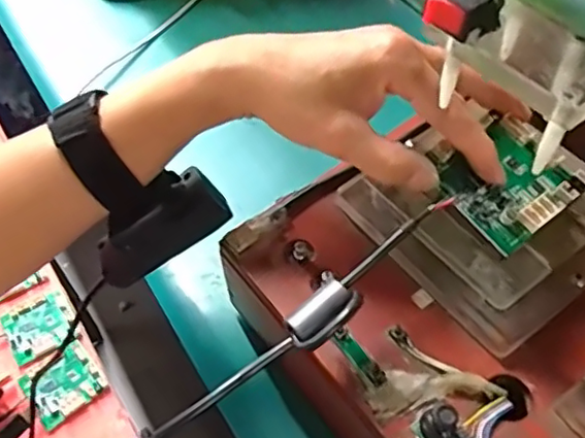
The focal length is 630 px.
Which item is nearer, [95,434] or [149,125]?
[149,125]

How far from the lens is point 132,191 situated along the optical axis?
0.306 m

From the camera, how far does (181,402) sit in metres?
1.130

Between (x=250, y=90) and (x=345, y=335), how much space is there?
11.7 centimetres

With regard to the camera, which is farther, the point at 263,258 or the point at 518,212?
the point at 263,258

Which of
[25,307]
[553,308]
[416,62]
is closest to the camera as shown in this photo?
[416,62]

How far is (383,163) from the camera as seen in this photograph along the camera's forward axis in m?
0.271

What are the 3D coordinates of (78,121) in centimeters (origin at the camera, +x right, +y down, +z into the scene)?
(-9.7, -4.4, 27.7)

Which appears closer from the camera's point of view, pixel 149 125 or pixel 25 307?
pixel 149 125

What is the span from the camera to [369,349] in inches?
11.26

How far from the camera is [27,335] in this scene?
559 millimetres

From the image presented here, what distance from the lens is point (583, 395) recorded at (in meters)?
0.266

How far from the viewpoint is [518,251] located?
0.282m

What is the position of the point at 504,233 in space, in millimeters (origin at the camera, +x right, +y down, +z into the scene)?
(91, 6, 277)

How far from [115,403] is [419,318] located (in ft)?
1.067

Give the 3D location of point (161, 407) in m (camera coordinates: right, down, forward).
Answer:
(-0.237, 0.339, 1.122)

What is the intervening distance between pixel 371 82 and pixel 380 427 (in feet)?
0.472

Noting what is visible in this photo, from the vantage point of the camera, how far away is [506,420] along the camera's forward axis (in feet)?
0.878

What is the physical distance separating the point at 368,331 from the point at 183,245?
4.13 inches

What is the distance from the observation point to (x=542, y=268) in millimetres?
280

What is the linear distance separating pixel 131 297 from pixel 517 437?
105.1 centimetres

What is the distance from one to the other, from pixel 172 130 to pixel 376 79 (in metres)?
0.094

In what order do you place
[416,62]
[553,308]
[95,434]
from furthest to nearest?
[95,434] > [553,308] > [416,62]
